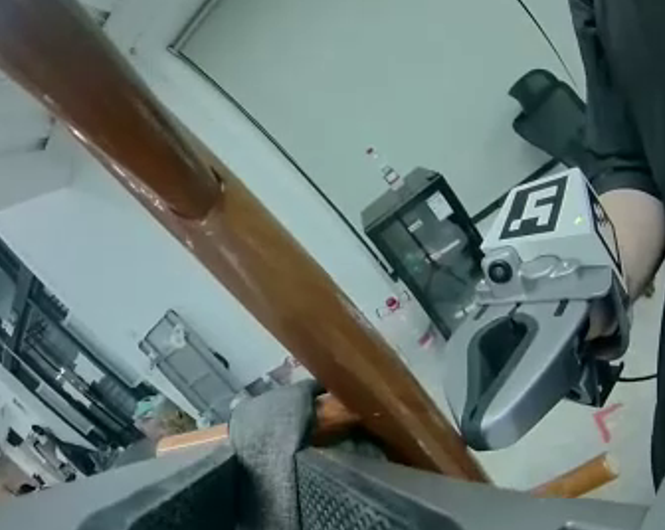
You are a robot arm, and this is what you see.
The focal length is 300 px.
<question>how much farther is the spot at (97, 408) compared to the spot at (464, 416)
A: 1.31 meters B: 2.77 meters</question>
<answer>B</answer>
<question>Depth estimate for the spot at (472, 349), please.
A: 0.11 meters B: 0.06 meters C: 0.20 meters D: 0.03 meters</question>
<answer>C</answer>
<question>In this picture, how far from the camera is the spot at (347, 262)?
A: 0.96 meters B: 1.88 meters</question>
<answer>B</answer>
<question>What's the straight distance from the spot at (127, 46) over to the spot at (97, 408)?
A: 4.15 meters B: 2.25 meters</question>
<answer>A</answer>
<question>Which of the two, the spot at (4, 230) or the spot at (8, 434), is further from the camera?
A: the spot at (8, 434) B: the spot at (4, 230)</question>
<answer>A</answer>
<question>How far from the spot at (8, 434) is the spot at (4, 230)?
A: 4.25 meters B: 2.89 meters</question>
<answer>A</answer>
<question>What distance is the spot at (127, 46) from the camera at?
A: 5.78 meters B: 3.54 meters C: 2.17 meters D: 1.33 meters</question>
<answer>D</answer>
